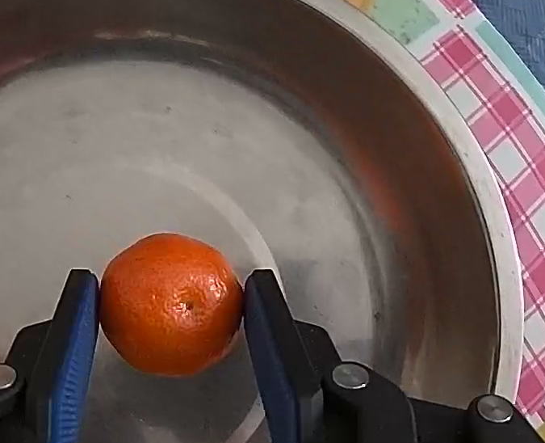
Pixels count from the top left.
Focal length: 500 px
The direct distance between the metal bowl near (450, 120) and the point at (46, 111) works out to 130 millimeters.
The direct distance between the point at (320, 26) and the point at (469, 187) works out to 60 millimeters.
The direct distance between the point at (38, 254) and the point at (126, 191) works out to 36 millimeters.
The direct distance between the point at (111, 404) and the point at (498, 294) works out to 116 millimeters.
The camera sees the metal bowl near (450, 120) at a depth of 125 millimeters.
